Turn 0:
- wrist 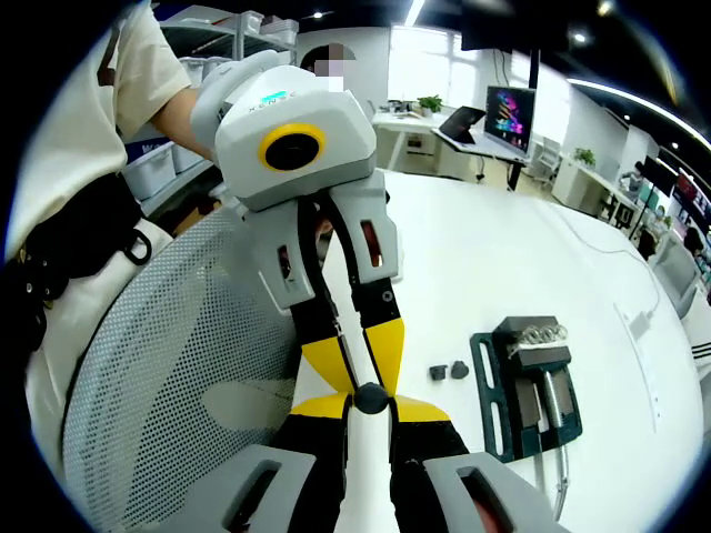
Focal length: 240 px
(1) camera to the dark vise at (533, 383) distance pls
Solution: 18.2 centimetres
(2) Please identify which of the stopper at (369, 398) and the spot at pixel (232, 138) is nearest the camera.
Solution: the spot at pixel (232, 138)
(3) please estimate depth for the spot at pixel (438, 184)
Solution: 56.4 centimetres
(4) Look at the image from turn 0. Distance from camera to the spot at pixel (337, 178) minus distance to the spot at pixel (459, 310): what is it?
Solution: -16.4 centimetres
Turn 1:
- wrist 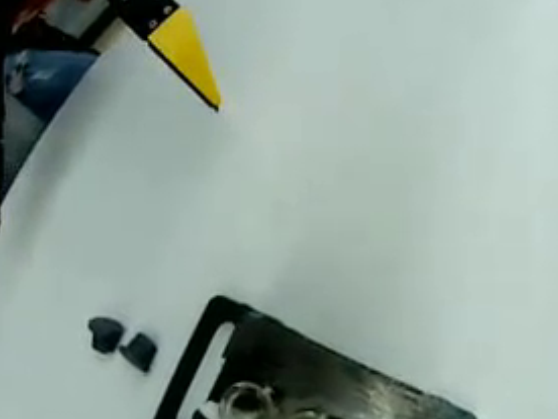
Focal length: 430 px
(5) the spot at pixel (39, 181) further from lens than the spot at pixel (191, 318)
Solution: yes
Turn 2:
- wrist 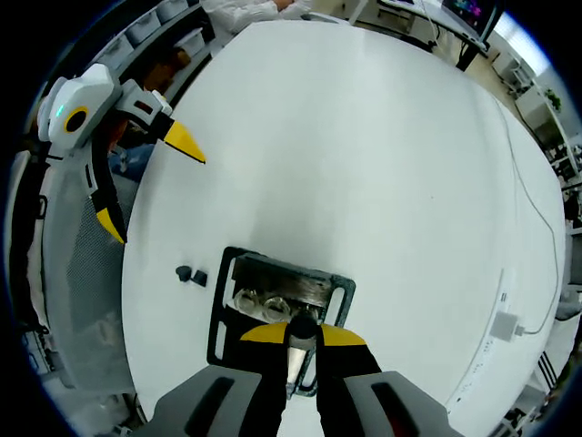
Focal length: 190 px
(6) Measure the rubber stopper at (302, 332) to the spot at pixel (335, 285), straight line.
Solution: 7.0 centimetres
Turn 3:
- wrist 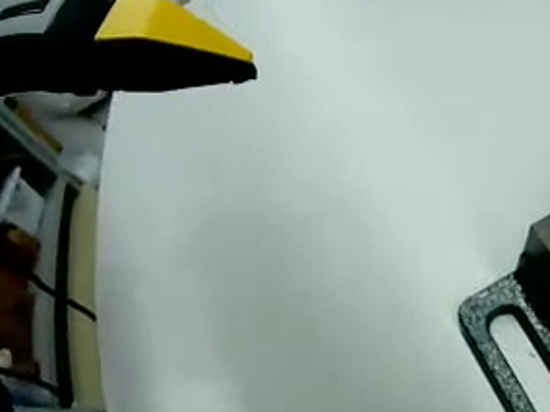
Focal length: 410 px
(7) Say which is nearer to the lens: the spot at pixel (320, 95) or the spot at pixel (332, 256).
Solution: the spot at pixel (332, 256)
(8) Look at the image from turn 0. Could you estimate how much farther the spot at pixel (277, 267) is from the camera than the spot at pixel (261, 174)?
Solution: 3.3 centimetres
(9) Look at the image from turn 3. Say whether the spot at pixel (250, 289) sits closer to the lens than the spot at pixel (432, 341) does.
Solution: no
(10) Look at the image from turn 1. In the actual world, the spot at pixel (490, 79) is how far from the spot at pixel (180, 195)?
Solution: 19.0 centimetres
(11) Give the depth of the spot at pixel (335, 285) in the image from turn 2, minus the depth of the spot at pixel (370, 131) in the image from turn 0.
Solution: 8.7 centimetres
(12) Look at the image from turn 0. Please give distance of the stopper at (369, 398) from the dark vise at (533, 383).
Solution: 18.9 centimetres
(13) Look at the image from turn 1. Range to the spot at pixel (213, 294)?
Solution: 20.5 centimetres
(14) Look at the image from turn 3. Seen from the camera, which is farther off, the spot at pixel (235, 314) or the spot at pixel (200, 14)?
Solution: the spot at pixel (200, 14)
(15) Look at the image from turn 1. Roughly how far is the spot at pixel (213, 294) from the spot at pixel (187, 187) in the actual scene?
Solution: 6.2 centimetres
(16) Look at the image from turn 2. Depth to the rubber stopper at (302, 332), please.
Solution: 11.5 centimetres
